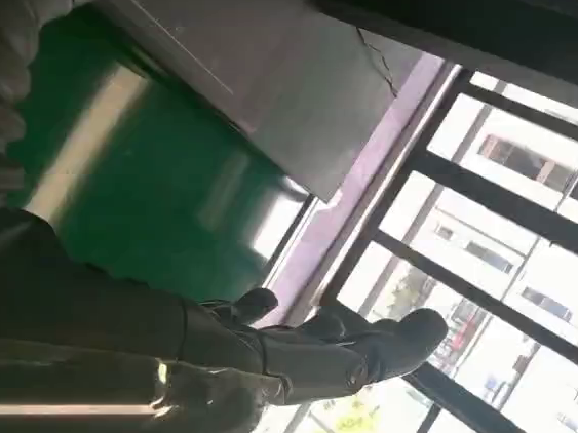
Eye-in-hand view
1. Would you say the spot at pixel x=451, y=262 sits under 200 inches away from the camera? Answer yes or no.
Yes
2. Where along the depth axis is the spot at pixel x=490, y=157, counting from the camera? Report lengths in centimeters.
I'd estimate 263.3 centimeters.
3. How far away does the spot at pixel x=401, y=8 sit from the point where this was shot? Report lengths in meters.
That's 0.387 meters.
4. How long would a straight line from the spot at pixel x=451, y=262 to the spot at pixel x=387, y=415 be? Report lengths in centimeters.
Straight line: 101.9 centimeters.
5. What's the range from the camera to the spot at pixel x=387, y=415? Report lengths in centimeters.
About 268.1 centimeters from the camera.
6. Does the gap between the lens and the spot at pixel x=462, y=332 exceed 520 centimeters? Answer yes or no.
No
